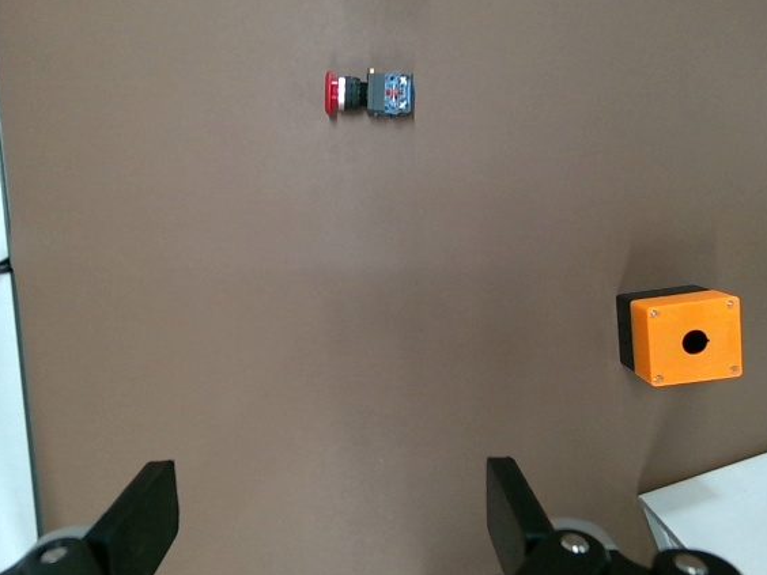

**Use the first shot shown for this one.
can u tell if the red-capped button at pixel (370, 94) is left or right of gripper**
right

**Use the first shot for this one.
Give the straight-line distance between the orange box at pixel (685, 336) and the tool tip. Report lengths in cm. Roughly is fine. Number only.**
42

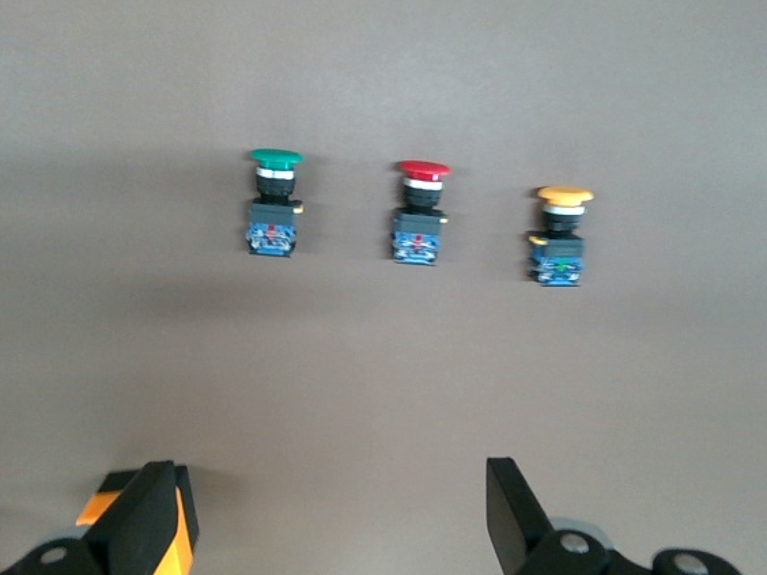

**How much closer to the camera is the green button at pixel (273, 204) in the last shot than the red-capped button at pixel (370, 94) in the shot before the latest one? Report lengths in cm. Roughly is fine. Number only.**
7

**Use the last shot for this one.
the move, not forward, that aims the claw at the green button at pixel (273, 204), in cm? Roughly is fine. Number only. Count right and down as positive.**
(-6, -9)

